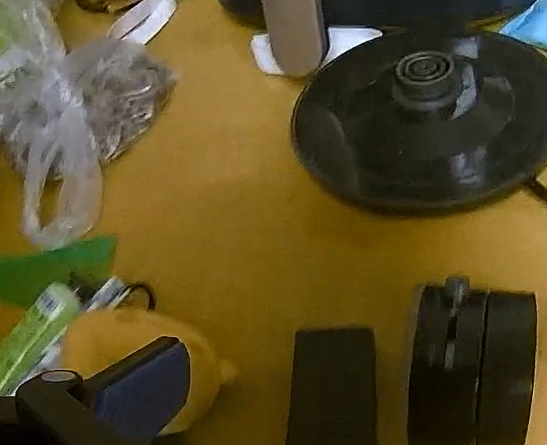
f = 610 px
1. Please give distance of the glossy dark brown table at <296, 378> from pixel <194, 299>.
Can't see any glossy dark brown table.
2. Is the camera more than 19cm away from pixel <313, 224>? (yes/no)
Yes.
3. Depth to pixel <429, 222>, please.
~27.3cm.
